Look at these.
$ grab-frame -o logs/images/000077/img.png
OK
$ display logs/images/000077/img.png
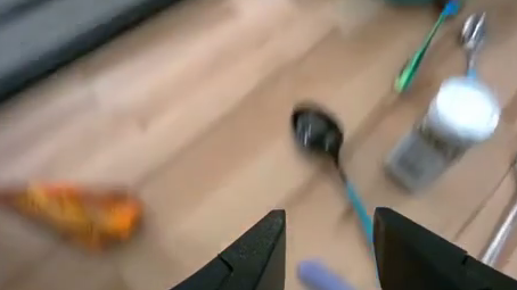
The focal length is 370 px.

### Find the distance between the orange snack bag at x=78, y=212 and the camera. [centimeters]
21.4 cm.

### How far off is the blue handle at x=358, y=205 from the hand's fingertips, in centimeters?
21.7 cm.

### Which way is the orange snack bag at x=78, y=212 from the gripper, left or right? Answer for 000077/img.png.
Left.

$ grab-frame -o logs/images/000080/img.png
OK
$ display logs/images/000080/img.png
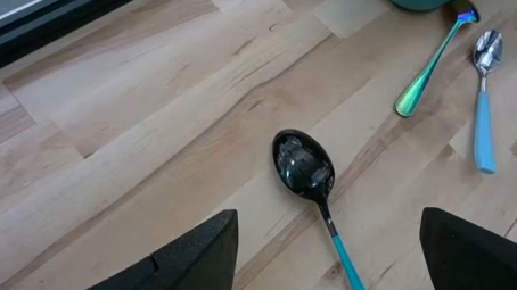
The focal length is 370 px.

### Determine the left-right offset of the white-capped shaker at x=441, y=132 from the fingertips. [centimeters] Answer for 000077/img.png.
Right by 8.8 cm.

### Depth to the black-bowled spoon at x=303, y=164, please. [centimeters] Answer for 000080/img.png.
27.6 cm.

